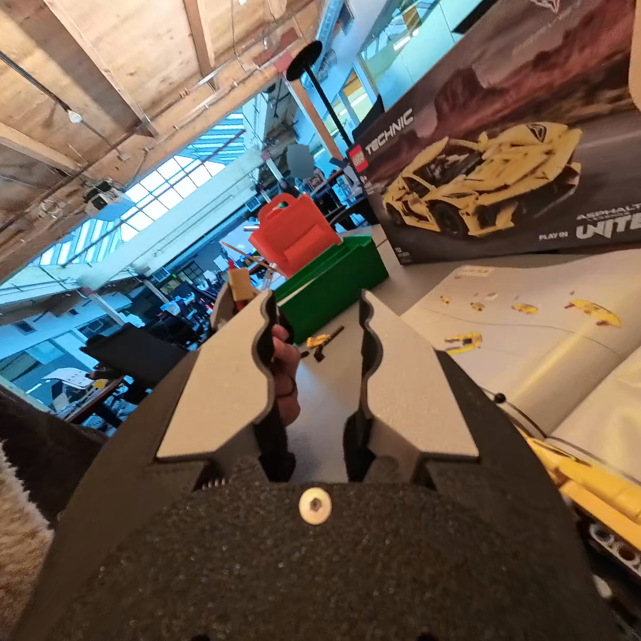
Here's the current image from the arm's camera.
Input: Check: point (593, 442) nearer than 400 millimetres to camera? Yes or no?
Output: yes
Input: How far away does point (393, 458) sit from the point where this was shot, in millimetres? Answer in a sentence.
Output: The z-distance from the camera to point (393, 458) is 60 millimetres.
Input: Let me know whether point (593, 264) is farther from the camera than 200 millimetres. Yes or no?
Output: yes
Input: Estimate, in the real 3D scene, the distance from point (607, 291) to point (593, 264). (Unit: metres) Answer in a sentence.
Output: The segment joining point (607, 291) and point (593, 264) has a length of 0.053 metres.
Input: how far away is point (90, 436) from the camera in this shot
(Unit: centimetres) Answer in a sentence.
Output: The camera is separated from point (90, 436) by 33.2 centimetres.
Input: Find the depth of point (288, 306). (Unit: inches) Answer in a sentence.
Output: Looking through the camera, point (288, 306) is about 22.4 inches away.
